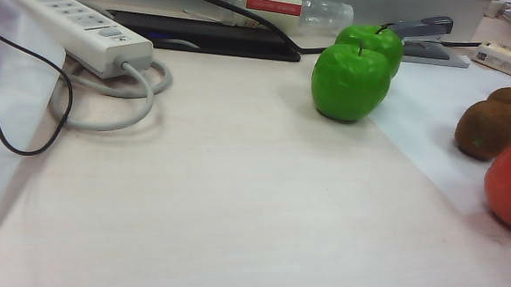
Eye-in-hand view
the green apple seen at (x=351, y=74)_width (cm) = 7.7
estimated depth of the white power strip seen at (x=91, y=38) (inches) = 15.2
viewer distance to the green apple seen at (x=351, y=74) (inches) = 15.3
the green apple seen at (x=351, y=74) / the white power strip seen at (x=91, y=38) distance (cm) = 25.3
